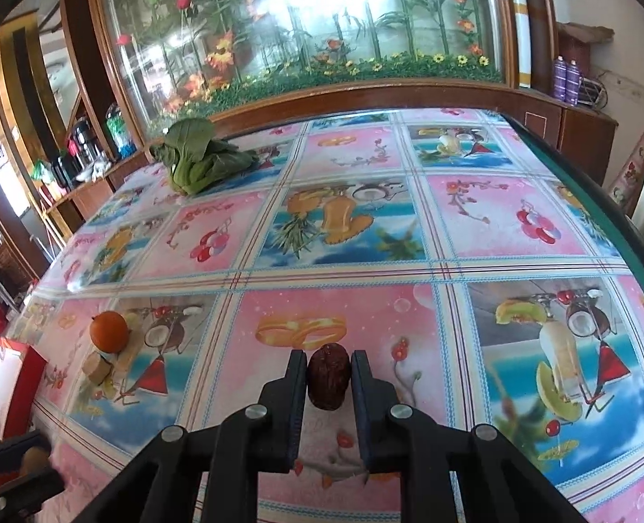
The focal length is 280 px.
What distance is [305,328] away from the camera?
15.7cm

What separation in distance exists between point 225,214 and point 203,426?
0.214 metres

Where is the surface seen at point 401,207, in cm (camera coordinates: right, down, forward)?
(6.7, -4.7, 22.8)

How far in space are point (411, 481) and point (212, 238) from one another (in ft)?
0.813

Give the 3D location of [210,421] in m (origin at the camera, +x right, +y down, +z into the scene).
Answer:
(-0.061, 0.084, 0.123)

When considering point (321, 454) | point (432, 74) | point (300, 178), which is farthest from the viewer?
point (432, 74)

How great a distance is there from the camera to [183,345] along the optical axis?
164 mm

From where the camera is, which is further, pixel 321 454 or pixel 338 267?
pixel 338 267

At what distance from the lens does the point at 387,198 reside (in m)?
0.242

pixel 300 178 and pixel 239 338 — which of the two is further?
pixel 300 178

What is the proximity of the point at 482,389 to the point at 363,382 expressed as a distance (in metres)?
0.067

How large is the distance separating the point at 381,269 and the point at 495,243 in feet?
0.297

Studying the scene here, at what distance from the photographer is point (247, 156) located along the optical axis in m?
0.337

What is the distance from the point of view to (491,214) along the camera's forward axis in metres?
0.202

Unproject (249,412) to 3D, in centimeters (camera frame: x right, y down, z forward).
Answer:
(-2.2, 4.5, 7.4)

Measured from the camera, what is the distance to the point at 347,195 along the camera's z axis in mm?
258

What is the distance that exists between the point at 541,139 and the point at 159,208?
58.1 cm

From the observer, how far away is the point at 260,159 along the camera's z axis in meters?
0.380

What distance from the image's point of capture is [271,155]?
0.379m

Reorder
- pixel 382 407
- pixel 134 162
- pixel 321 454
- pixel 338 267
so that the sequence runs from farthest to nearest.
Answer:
pixel 134 162, pixel 338 267, pixel 321 454, pixel 382 407

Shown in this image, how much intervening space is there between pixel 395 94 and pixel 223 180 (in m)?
0.918

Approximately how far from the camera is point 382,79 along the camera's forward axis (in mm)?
956

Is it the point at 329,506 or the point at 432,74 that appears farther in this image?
the point at 432,74
